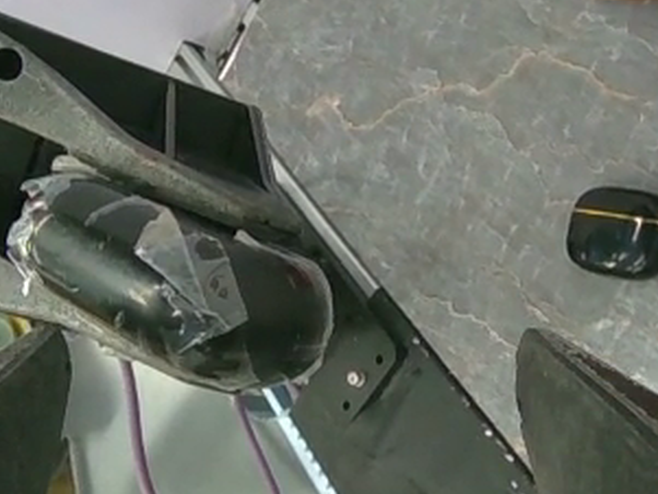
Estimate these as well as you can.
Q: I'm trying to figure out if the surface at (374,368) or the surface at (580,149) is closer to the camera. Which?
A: The surface at (580,149) is closest.
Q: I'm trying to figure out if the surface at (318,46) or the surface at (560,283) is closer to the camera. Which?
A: The surface at (560,283) is closest.
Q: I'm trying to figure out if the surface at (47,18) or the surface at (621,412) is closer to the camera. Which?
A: The surface at (621,412) is closest.
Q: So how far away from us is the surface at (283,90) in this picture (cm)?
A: That's 67.3cm.
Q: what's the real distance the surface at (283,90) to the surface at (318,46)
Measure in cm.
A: Best guess: 4.7cm.
